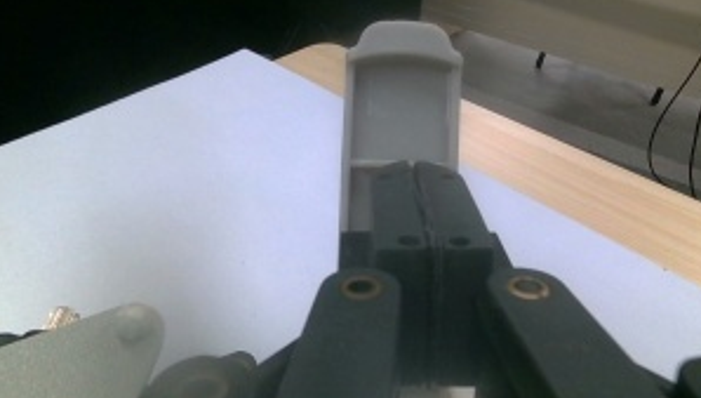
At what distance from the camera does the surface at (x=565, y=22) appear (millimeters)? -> Roughly 1274 millimetres.
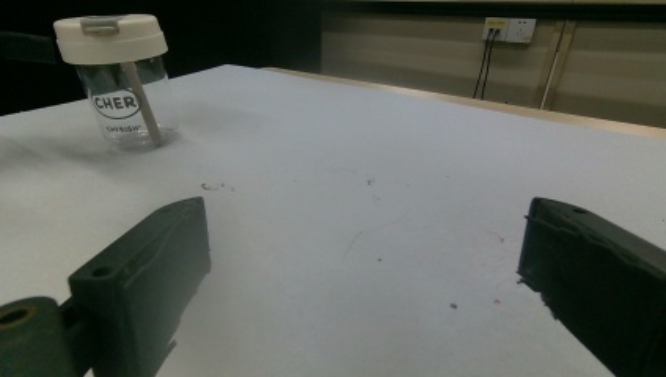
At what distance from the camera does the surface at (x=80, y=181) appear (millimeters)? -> Roughly 286 millimetres.
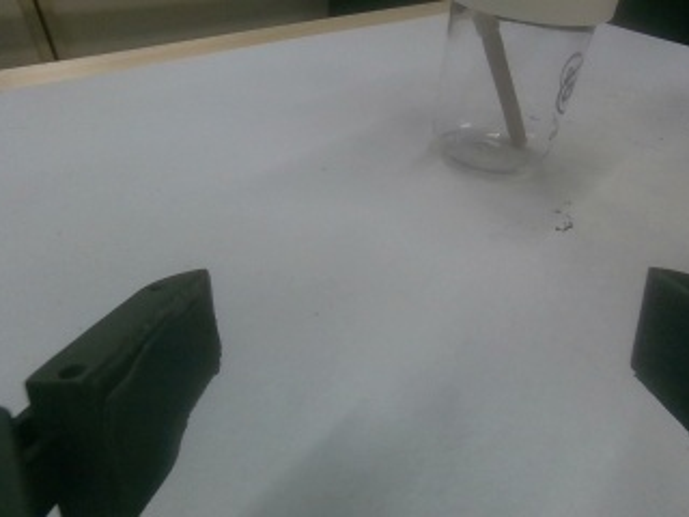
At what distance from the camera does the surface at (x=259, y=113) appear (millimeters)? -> Roughly 305 millimetres.
